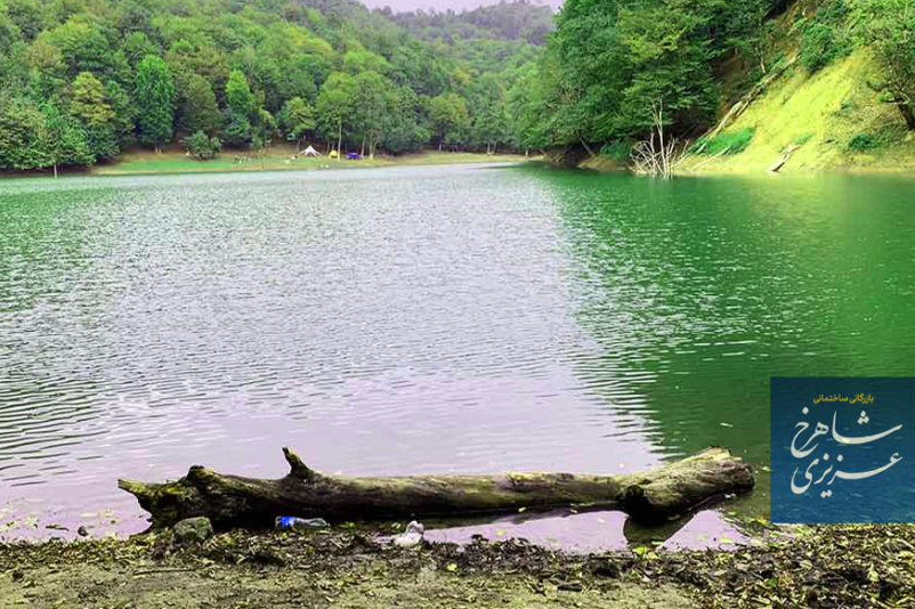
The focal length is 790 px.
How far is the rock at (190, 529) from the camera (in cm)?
623.4
